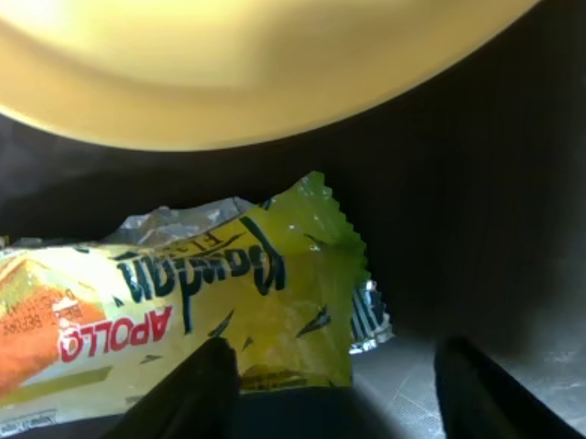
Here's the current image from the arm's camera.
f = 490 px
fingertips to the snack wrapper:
3 inches.
